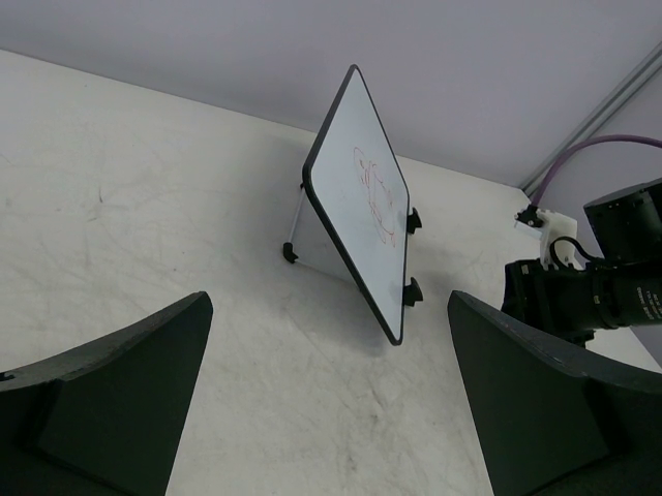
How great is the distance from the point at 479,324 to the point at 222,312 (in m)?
0.285

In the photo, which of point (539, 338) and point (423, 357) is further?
point (423, 357)

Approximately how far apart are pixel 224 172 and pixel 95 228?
0.177 m

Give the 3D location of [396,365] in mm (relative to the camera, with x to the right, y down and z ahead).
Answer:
(63, 113, 414)

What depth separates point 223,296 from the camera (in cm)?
37.7

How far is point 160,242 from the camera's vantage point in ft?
1.271

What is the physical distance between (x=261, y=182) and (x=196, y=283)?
0.625 feet

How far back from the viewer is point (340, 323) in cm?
41.9

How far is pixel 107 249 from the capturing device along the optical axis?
1.169ft

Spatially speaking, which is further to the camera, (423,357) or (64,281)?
(423,357)

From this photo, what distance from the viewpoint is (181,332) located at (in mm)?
122

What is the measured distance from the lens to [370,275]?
0.373 meters

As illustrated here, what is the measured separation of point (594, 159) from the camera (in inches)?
34.34

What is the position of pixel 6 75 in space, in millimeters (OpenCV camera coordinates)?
(-364, -198, 446)

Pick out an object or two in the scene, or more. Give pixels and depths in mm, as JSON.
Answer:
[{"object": "reddish doodle", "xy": [378, 196], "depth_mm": 460}]

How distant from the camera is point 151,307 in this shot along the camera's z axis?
33.8cm

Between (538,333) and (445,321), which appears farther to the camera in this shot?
(445,321)

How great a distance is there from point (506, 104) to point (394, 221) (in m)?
0.460
